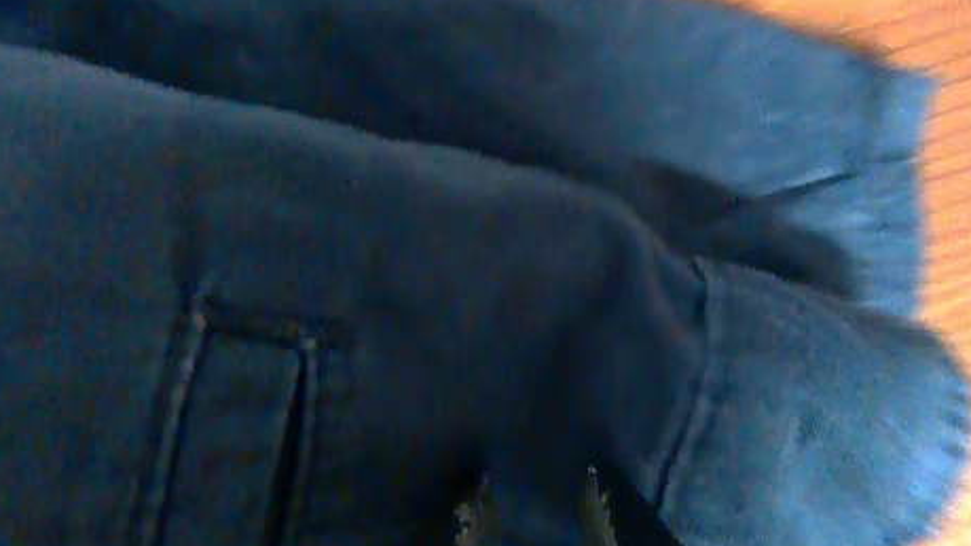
Input: Euclidean distance, fingertips → the navy fabric at (x=320, y=202)? Tell me briefly.
Output: Around 5.4 centimetres, I'd say.
